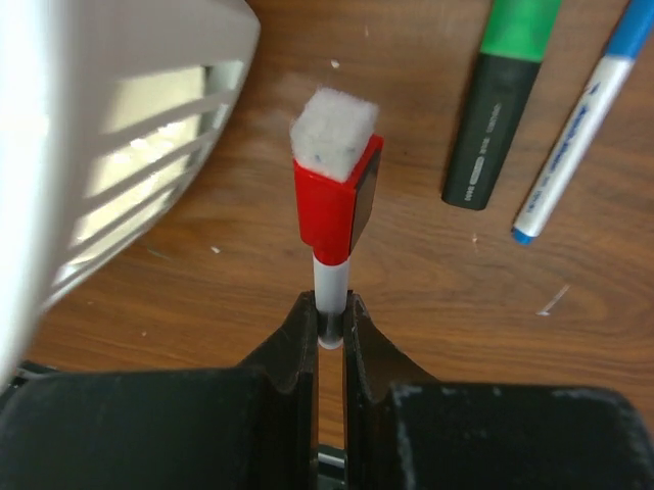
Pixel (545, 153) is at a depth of 201 mm.
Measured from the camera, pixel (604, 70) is 174 mm away.
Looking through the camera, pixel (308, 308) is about 121 mm away.
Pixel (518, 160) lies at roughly 205 mm from the camera.
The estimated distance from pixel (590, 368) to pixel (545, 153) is 142 mm.
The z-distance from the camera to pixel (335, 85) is 208 mm.
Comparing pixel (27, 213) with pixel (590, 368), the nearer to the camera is pixel (27, 213).
